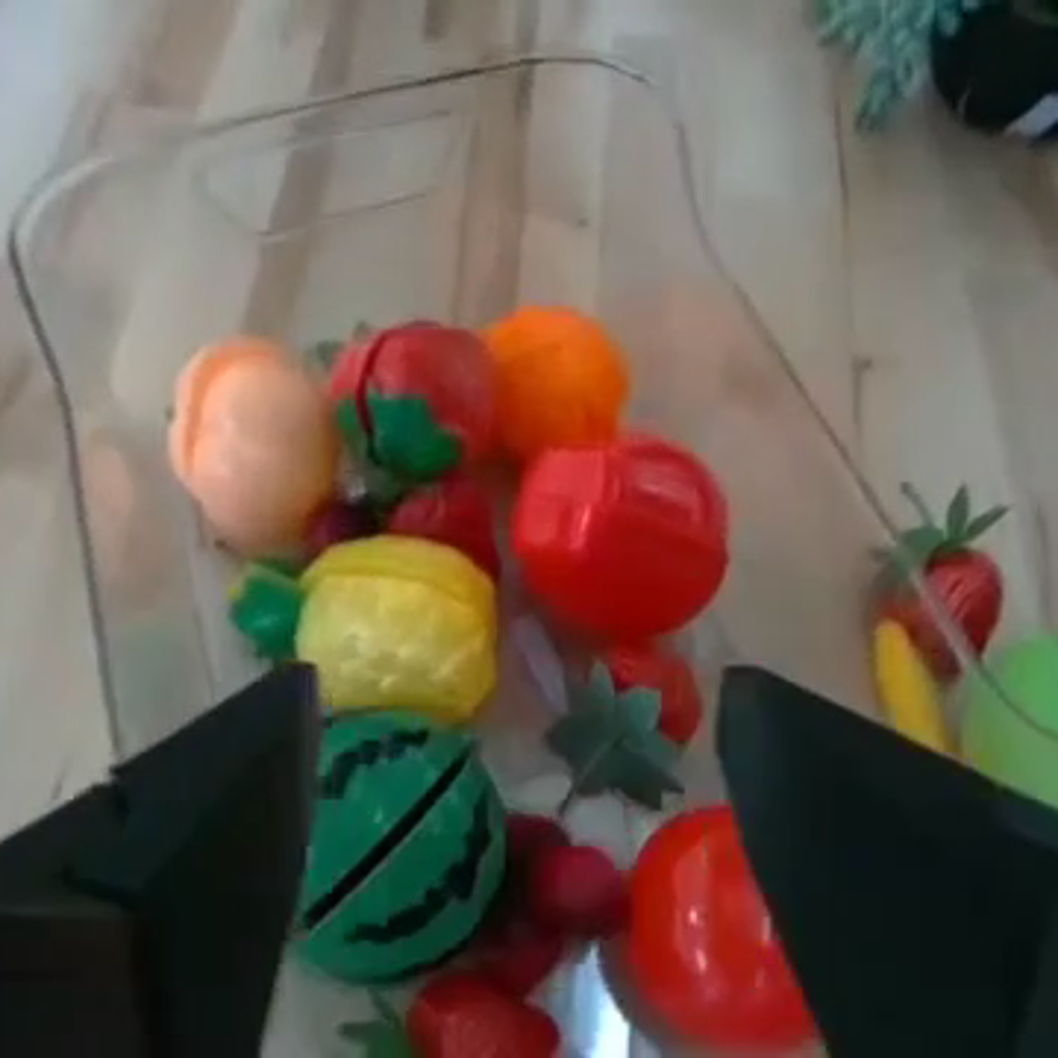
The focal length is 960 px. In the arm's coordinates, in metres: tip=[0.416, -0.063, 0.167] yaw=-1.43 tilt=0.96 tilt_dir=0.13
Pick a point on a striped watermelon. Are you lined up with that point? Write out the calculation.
Striped watermelon: pixel (401, 841)
Where the gripper would land if lowered vertically: (479, 923)
Offset right in the picture ~ -0.016 m
Offset up in the picture ~ 0.013 m
Picture right, in the arm's axes = (cos(yaw), sin(yaw)) = (cos(-1.43), sin(-1.43)) = (0.140, -0.990)
Picture up, in the arm's axes = (-sin(yaw), cos(yaw)) = (0.990, 0.140)
Move = offset right * picture right + offset up * picture up = -0.016 * (0.140, -0.990) + 0.013 * (0.990, 0.140) = (0.011, 0.018) m
New position = tip + move = (0.416, -0.063) + (0.011, 0.018) = (0.427, -0.045) m
Distance to move = sqrt(0.011**2 + 0.018**2) = 0.021 m
Lined up (within 0.02 m)? 0.021 >= 0.02, so no
